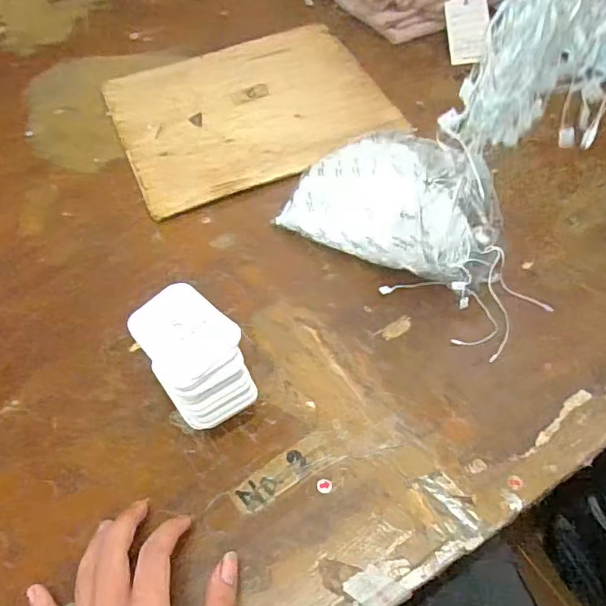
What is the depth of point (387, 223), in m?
0.417
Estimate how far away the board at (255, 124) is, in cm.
61.0
